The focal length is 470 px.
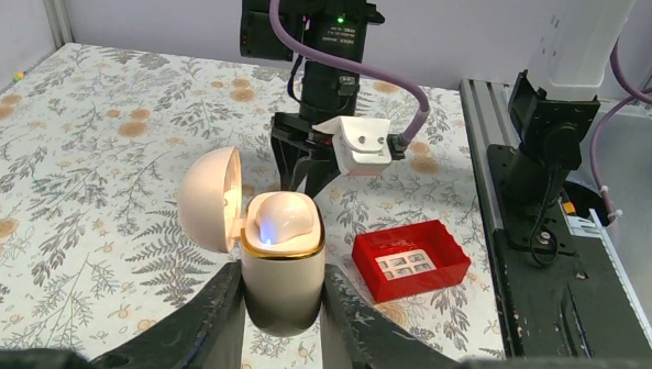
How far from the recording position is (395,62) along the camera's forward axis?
2.800 feet

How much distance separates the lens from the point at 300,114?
0.485 meters

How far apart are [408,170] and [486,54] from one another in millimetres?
327

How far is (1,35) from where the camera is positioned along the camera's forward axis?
0.715m

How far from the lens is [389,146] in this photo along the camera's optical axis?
0.426m

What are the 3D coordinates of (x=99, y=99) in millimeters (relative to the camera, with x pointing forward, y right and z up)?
(703, -346, 130)

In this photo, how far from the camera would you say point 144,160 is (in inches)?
23.40

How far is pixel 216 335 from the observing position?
0.288 feet

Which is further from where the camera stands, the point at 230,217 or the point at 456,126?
the point at 456,126

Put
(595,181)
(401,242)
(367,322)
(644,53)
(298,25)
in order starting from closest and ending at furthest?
1. (367,322)
2. (298,25)
3. (401,242)
4. (595,181)
5. (644,53)

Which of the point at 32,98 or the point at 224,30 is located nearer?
the point at 32,98

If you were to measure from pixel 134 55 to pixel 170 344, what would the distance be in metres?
0.850

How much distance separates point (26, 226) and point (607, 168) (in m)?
0.735

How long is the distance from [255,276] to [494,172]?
56.8 centimetres

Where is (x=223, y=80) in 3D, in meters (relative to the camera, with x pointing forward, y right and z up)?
(0.782, -0.170, 0.171)

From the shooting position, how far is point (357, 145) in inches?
15.89

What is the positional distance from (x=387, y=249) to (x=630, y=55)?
59.2cm

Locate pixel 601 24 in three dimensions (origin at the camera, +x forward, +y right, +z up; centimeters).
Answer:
(45.0, 24.5, 14.2)

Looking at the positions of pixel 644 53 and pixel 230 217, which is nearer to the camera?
pixel 230 217

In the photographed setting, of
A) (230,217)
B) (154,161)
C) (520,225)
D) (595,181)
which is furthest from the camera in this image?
(595,181)

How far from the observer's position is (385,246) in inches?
19.86

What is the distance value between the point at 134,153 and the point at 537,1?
65.0cm

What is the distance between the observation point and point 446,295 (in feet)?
1.552
